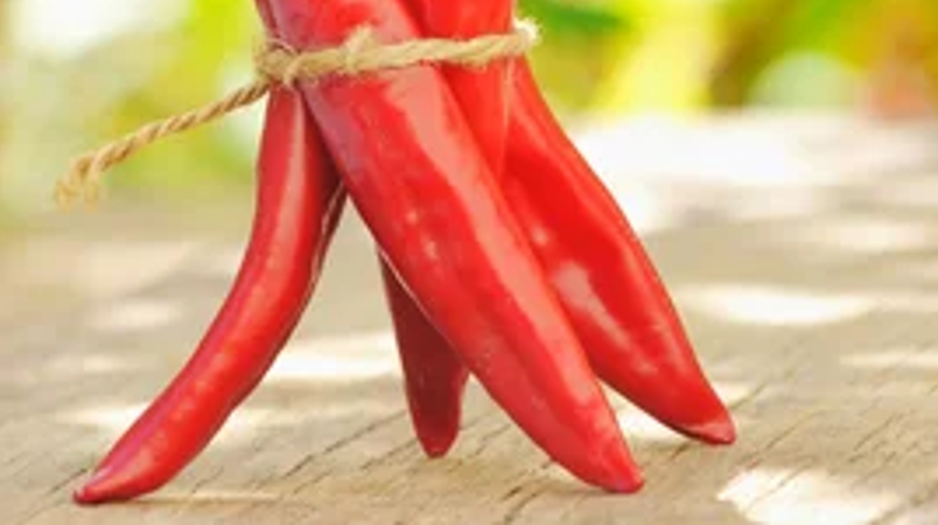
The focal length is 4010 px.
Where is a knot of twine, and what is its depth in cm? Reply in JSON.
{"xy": [292, 78], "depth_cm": 44.9}
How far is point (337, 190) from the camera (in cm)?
45.7
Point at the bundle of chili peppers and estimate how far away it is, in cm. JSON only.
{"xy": [414, 131], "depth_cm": 44.5}
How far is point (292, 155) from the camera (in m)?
0.452
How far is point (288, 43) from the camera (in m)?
0.450
